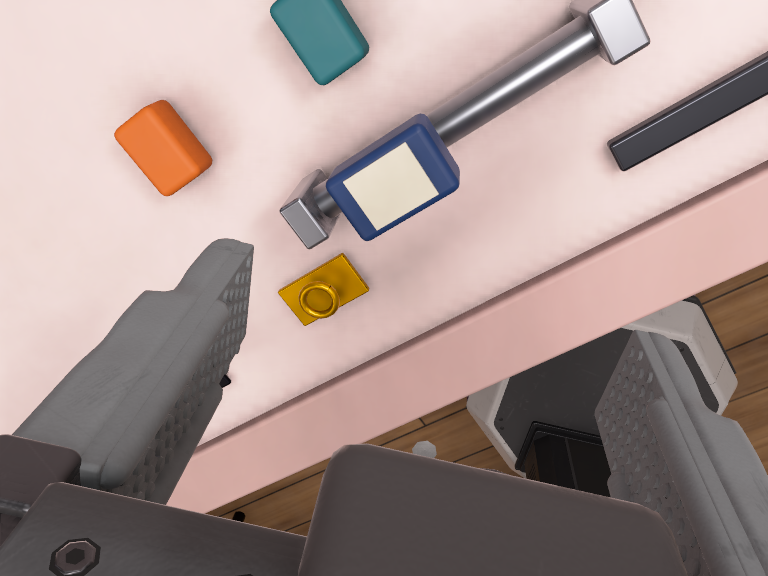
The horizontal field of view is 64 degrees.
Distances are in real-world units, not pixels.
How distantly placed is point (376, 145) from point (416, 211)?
0.149ft

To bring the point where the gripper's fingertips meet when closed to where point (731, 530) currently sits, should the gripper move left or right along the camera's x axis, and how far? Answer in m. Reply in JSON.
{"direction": "right", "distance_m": 0.044}

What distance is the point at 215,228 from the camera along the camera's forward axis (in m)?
0.51

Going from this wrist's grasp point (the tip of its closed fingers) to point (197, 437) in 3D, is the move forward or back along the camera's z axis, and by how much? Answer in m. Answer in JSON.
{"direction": "back", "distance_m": 0.032}

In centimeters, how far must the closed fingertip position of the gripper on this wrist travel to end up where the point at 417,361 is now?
37.8

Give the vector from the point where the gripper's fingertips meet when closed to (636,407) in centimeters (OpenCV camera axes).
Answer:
(4.5, 1.6, -1.8)

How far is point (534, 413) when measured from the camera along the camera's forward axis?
3.990 ft

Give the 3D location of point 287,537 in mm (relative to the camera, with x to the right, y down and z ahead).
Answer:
(-11, 29, 70)

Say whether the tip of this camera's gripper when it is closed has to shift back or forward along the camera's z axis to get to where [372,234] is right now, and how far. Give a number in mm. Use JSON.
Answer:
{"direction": "forward", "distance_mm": 217}

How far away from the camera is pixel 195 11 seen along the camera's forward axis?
17.03 inches

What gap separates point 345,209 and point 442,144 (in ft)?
0.23

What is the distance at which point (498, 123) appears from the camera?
44.5 cm

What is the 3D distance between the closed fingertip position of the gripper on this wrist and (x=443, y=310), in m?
0.37

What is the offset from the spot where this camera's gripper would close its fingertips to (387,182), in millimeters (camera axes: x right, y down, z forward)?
(-10, -72, 199)

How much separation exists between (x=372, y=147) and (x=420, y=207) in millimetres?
46

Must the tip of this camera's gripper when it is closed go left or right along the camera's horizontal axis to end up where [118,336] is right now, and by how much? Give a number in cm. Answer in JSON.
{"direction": "left", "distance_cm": 6.0}

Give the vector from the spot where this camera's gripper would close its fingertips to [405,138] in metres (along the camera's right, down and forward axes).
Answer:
(0.000, -0.095, 0.187)

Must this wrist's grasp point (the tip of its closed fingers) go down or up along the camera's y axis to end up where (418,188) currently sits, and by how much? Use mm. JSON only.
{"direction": "up", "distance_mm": 69}

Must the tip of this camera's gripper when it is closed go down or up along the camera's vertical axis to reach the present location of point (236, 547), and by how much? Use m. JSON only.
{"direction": "down", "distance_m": 0.018}

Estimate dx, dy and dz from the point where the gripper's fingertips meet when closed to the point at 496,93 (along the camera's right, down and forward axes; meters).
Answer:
(0.058, -0.133, 0.228)
